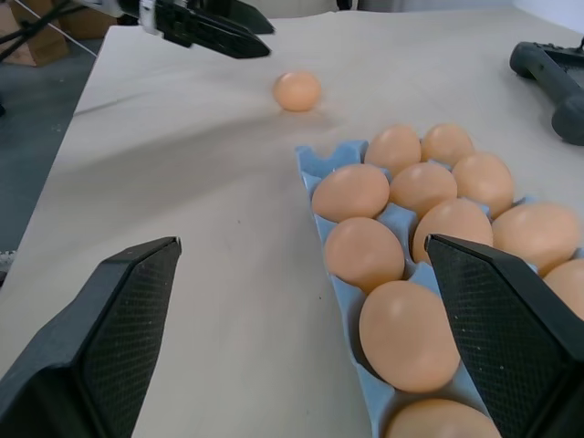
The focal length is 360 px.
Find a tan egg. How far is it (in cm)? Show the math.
Position in the image: (408, 346)
Opposite edges: (389, 283), (423, 391)
Size in the image = √((423 − 389)² + (391 − 283)²) = 113 px
Actual size ≈ 4.7 cm
Distance from the camera = focal length × actual size / size in the image = 360 × 4.7 / 113 = 15.0 cm
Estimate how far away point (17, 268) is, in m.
0.245
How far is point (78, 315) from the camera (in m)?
0.062
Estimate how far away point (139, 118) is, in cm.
39.5
